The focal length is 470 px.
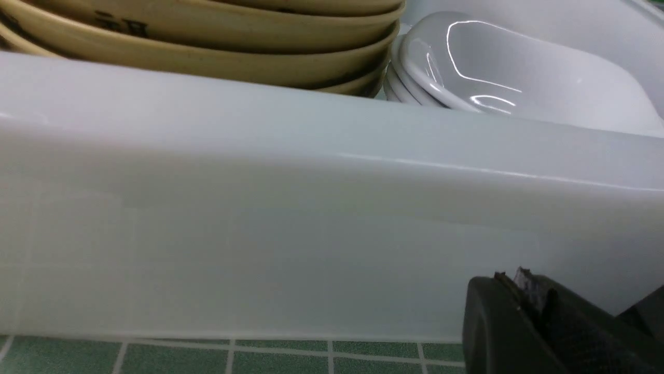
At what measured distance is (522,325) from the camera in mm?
93

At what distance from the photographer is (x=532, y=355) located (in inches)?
3.37

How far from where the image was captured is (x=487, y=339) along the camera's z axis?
0.313 ft

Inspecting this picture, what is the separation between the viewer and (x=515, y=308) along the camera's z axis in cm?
9.9

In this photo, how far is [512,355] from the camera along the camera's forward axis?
0.282 feet

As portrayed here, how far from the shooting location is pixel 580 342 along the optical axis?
0.089 m

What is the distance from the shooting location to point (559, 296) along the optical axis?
10.2 centimetres
